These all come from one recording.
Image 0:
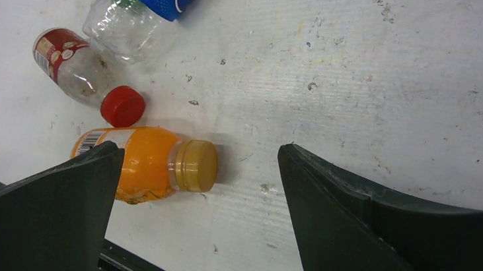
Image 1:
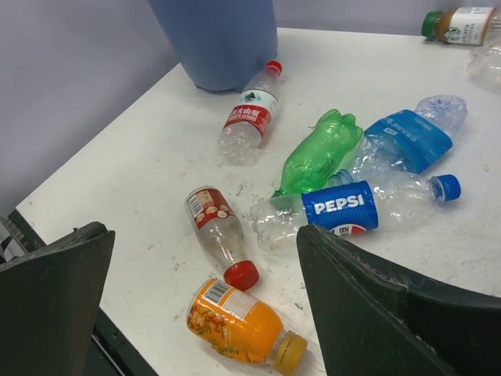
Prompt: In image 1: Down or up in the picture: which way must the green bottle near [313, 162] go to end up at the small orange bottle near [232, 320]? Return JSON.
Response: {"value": "down"}

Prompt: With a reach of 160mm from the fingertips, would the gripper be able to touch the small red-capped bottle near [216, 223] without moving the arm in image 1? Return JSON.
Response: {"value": false}

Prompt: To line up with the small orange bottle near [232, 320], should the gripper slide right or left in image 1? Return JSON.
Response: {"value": "right"}

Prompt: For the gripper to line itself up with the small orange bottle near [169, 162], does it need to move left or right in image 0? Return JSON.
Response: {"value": "left"}

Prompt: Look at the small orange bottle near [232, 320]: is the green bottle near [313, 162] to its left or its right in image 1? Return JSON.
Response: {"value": "right"}

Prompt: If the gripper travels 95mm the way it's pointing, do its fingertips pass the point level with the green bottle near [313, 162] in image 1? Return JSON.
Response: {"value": false}

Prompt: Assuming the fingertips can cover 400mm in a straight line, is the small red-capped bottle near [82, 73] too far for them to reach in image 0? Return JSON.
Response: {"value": false}

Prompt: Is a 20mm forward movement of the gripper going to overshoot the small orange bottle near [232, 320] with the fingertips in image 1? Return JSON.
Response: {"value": false}

